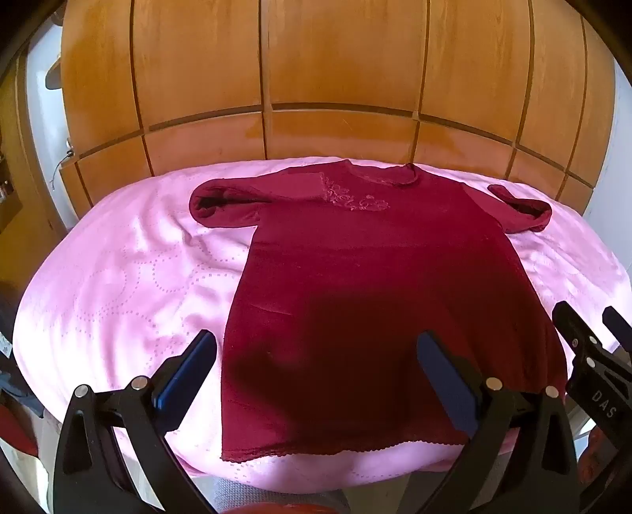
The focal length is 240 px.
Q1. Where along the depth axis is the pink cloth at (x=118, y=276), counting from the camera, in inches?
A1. Estimated at 10.8 in.

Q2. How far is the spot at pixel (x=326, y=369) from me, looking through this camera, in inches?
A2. 7.5 in, roughly.

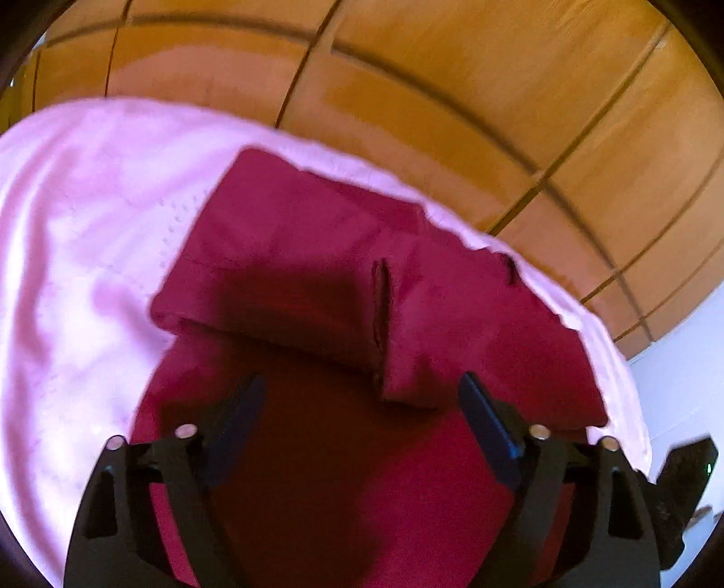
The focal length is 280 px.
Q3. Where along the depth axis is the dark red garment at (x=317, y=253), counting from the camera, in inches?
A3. Estimated at 7.0 in.

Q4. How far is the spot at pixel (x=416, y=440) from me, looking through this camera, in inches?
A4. 5.6 in, roughly.

